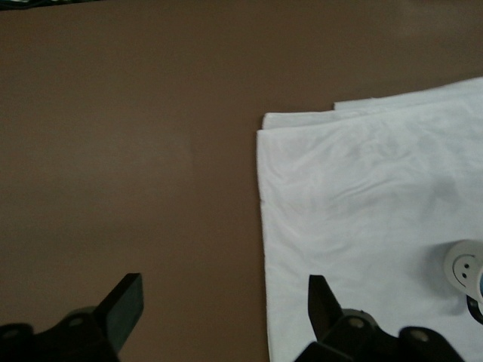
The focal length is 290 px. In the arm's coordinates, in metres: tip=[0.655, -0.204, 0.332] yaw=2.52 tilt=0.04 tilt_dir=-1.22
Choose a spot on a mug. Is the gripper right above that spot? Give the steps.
Mug: at (462, 265)
Where the gripper would land: (244, 207)
Gap right in the image: about 0.332 m
Gap up in the image: about -0.087 m
Image right, in the arm's axes = (cos(yaw), sin(yaw)) = (cos(2.52), sin(2.52)) = (-0.813, 0.582)
Image up, in the arm's axes = (-sin(yaw), cos(yaw)) = (-0.582, -0.813)
Move = gap right * image right + gap up * image up = 0.332 * (-0.813, 0.582) + (-0.087) * (-0.582, -0.813) = (-0.219, 0.264) m
Goal = tip + move = (0.655, -0.204) + (-0.219, 0.264) = (0.436, 0.060) m
Length of the move = sqrt((-0.219)^2 + 0.264^2) = 0.343 m
Lined up (within 0.02 m)? 0.343 >= 0.02, so no
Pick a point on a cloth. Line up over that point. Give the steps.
Cloth: at (362, 189)
Where the gripper would land: (244, 207)
Gap right in the image: about 0.195 m
Gap up in the image: about 0.028 m
Image right, in the arm's axes = (cos(yaw), sin(yaw)) = (cos(2.52), sin(2.52)) = (-0.813, 0.582)
Image up, in the arm's axes = (-sin(yaw), cos(yaw)) = (-0.582, -0.813)
Move = gap right * image right + gap up * image up = 0.195 * (-0.813, 0.582) + 0.028 * (-0.582, -0.813) = (-0.175, 0.091) m
Goal = tip + move = (0.655, -0.204) + (-0.175, 0.091) = (0.480, -0.113) m
Length of the move = sqrt((-0.175)^2 + 0.091^2) = 0.197 m
Already lined up (within 0.02 m)? 0.197 >= 0.02, so no
